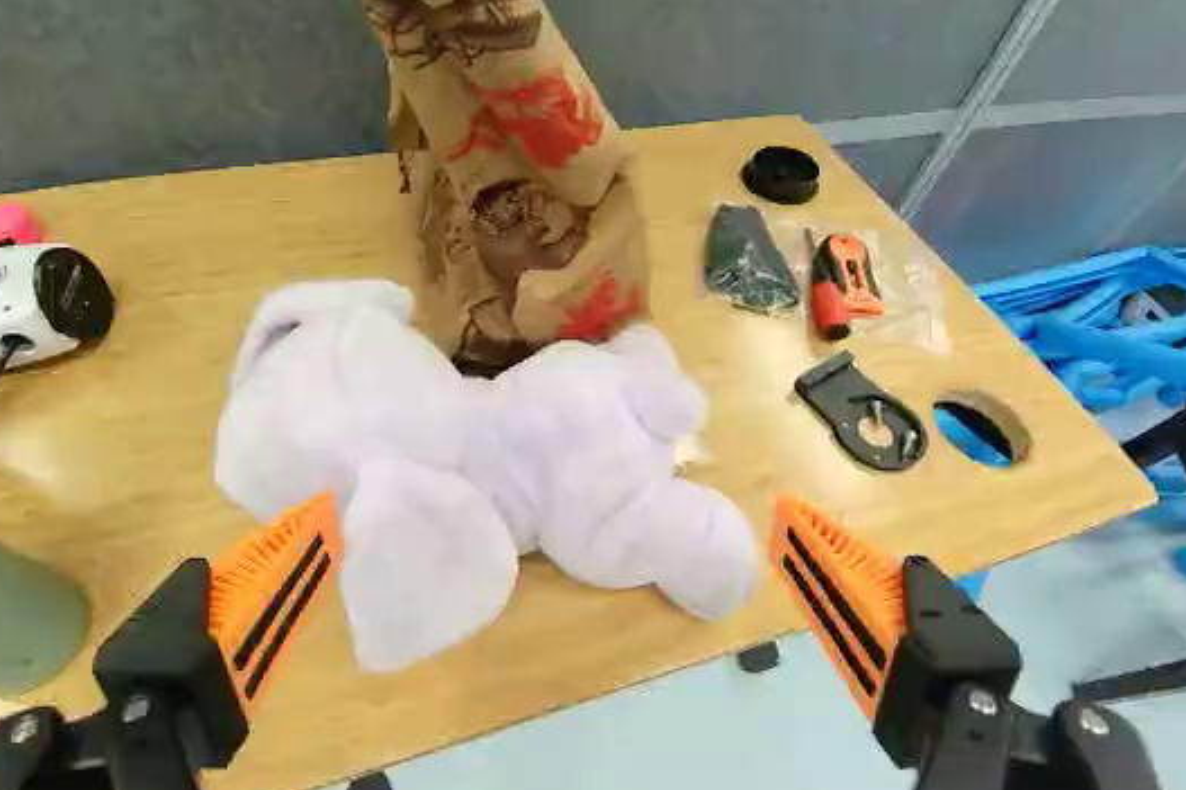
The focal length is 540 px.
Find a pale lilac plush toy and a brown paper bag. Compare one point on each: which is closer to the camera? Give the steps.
Pale lilac plush toy: at (460, 473), depth ≈ 26.0 cm
Brown paper bag: at (505, 259), depth ≈ 34.2 cm
Comparison: 26.0 < 34.2
Answer: pale lilac plush toy
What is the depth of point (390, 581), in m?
0.229
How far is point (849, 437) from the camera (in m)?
0.438
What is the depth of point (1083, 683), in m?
0.966
